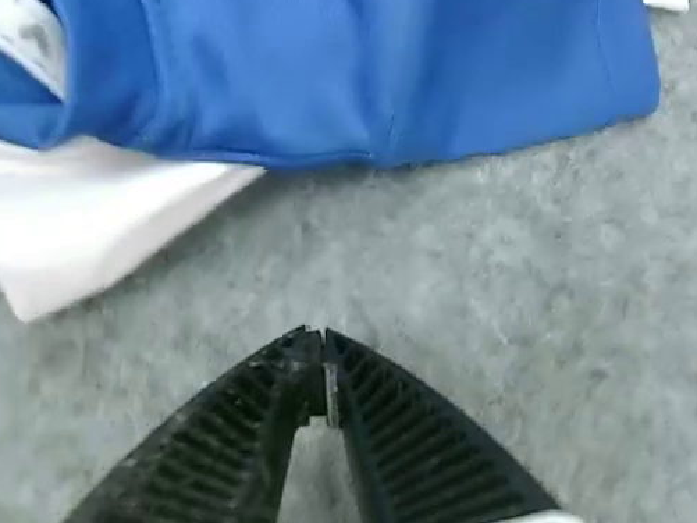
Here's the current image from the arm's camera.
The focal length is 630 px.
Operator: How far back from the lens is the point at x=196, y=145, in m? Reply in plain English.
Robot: The z-distance from the camera to the point at x=196, y=145 is 0.132 metres.
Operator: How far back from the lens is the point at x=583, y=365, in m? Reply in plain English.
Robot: The z-distance from the camera to the point at x=583, y=365 is 0.174 metres.
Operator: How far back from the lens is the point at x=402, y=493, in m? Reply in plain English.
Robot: The z-distance from the camera to the point at x=402, y=493 is 0.090 metres.
